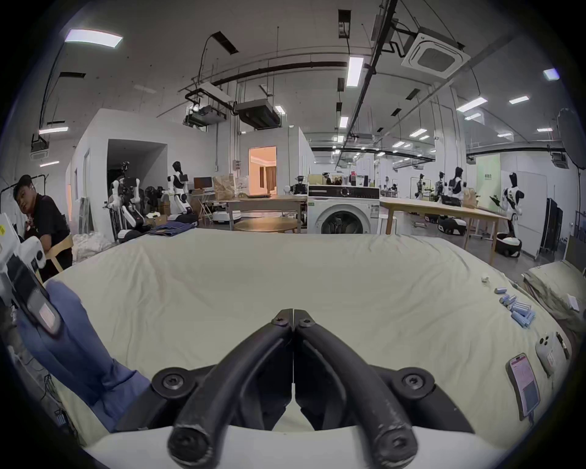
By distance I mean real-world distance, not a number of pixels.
distance from point (270, 148) to point (329, 370) is roughly 23.1 ft
distance from point (197, 151) to point (392, 130) is roughly 28.3 ft
distance from point (230, 208) to point (209, 308) is roughly 4.8 ft
Of point (277, 327) and point (329, 370), the camera is closer to point (329, 370).
From the look of it, point (270, 148) is 20.3 ft from the camera.
Measured from the camera, point (230, 208) is 5.5 ft away.
Seen from the camera, point (392, 130) lies at a depth of 21.7 ft.
